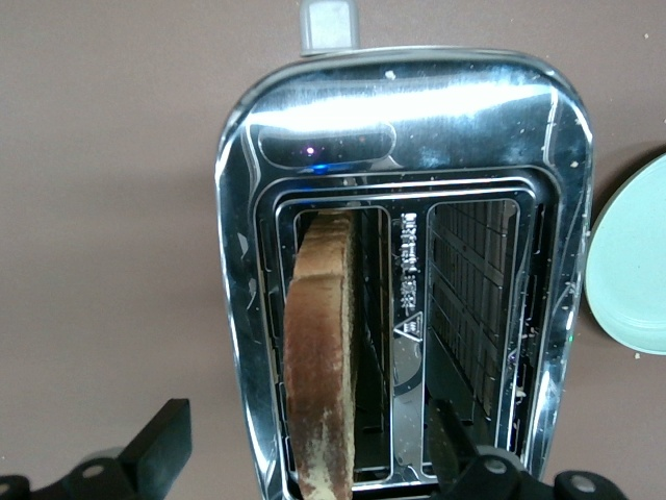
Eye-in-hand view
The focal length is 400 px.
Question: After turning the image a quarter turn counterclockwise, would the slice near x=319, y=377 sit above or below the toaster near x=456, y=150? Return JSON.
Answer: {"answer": "below"}

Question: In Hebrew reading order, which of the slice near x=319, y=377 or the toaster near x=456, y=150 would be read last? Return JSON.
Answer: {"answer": "the slice"}

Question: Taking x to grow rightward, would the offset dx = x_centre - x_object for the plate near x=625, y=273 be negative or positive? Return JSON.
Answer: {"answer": "negative"}

